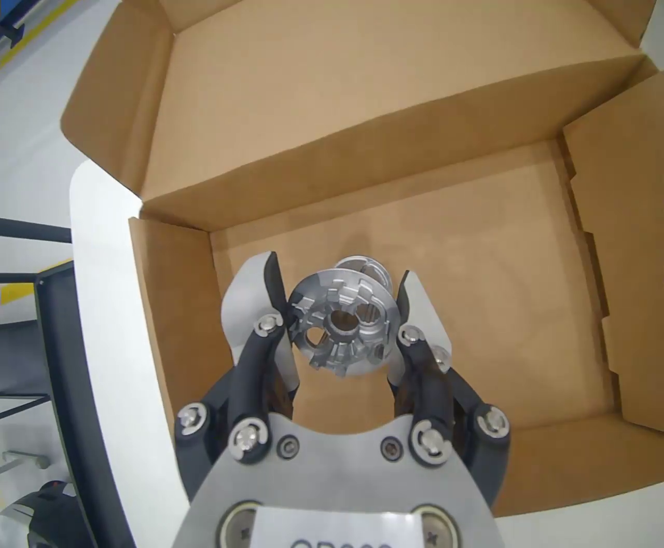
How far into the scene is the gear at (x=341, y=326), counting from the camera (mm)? Roughly 128 millimeters.
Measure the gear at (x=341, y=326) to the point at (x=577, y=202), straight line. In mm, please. Roughly 191 millimeters.
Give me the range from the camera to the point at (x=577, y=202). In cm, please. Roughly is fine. Roughly 16 centimeters.
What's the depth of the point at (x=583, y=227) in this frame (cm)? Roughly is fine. Roughly 16 centimeters.
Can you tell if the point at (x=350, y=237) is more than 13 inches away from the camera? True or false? False.
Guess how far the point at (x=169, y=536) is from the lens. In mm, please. Roughly 251 millimeters.
